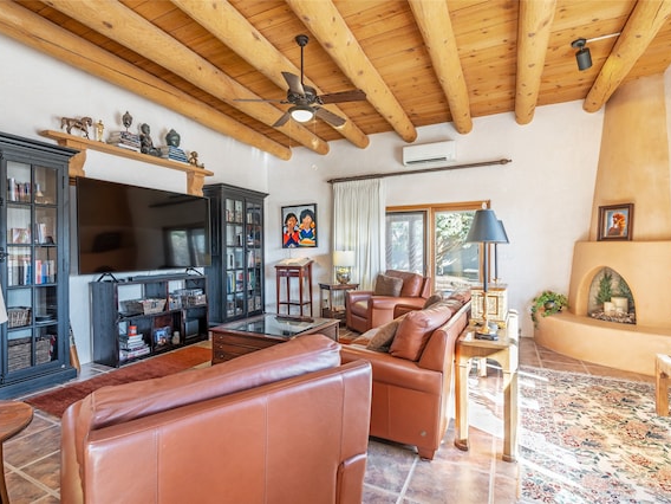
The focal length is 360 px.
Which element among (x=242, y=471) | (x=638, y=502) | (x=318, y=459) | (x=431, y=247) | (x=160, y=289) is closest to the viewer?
(x=242, y=471)

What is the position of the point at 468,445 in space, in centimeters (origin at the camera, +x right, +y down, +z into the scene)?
(83, 121, 227)

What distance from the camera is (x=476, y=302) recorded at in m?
2.49

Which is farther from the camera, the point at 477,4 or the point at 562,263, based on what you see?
the point at 562,263

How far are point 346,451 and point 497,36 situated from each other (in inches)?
140

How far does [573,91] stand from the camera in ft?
14.5

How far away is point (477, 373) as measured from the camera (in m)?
3.58

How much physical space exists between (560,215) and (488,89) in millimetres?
1916

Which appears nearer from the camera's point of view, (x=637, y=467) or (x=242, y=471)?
(x=242, y=471)

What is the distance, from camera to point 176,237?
4.52 meters

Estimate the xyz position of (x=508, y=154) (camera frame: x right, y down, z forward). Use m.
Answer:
(2.41, -1.36, 5.05)

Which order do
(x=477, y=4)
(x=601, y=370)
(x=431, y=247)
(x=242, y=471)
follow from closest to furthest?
(x=242, y=471), (x=477, y=4), (x=601, y=370), (x=431, y=247)

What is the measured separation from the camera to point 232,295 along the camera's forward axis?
5.60 metres

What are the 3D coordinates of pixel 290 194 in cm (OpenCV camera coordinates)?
(-85, -106, 660)

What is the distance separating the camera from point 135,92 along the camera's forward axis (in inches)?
158

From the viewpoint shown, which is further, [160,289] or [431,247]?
[431,247]

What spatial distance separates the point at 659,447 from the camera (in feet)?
7.43

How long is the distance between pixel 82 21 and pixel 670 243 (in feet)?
18.7

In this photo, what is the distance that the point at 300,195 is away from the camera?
652cm

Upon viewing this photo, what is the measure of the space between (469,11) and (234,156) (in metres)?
4.19

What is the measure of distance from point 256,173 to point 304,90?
3.55 meters

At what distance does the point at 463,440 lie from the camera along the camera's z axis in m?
2.23

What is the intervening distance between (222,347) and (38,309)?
1.69m
